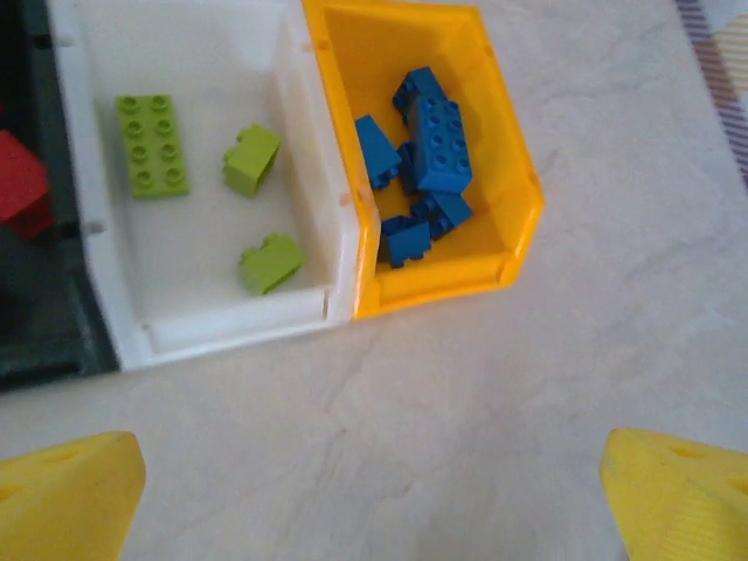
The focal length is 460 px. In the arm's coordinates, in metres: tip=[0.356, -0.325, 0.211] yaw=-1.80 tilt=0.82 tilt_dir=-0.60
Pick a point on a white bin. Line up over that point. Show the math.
White bin: pixel (199, 320)
Spot straight below the gripper: (252, 434)
Error right in the image: about -0.034 m
Error up in the image: about 0.055 m
Image right, in the arm's axes = (cos(yaw), sin(yaw)) = (cos(-1.80), sin(-1.80)) = (-0.227, -0.974)
Image up, in the arm's axes = (-sin(yaw), cos(yaw)) = (0.974, -0.227)
Move = error right * image right + error up * image up = -0.034 * (-0.227, -0.974) + 0.055 * (0.974, -0.227) = (0.061, 0.021) m
Goal = tip + move = (0.356, -0.325) + (0.061, 0.021) = (0.417, -0.304) m
Distance to move = sqrt(0.061^2 + 0.021^2) = 0.065 m
Lined up before the move (within 0.02 m)? 0.065 >= 0.02, so no
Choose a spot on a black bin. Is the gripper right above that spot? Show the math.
Black bin: pixel (23, 304)
Spot straight below the gripper: (252, 434)
Error right in the image: about -0.123 m
Error up in the image: about 0.067 m
Image right, in the arm's axes = (cos(yaw), sin(yaw)) = (cos(-1.80), sin(-1.80)) = (-0.227, -0.974)
Image up, in the arm's axes = (-sin(yaw), cos(yaw)) = (0.974, -0.227)
Move = error right * image right + error up * image up = -0.123 * (-0.227, -0.974) + 0.067 * (0.974, -0.227) = (0.093, 0.105) m
Goal = tip + move = (0.356, -0.325) + (0.093, 0.105) = (0.449, -0.220) m
Distance to move = sqrt(0.093^2 + 0.105^2) = 0.140 m
Lined up (within 0.02 m)? 0.140 >= 0.02, so no
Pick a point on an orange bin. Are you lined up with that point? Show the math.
Orange bin: pixel (514, 194)
Spot straight below the gripper: (252, 434)
Error right in the image: about 0.143 m
Error up in the image: about 0.141 m
Image right, in the arm's axes = (cos(yaw), sin(yaw)) = (cos(-1.80), sin(-1.80)) = (-0.227, -0.974)
Image up, in the arm's axes = (-sin(yaw), cos(yaw)) = (0.974, -0.227)
Move = error right * image right + error up * image up = 0.143 * (-0.227, -0.974) + 0.141 * (0.974, -0.227) = (0.105, -0.171) m
Goal = tip + move = (0.356, -0.325) + (0.105, -0.171) = (0.461, -0.496) m
Distance to move = sqrt(0.105^2 + (-0.171)^2) = 0.201 m
Lined up (within 0.02 m)? 0.201 >= 0.02, so no
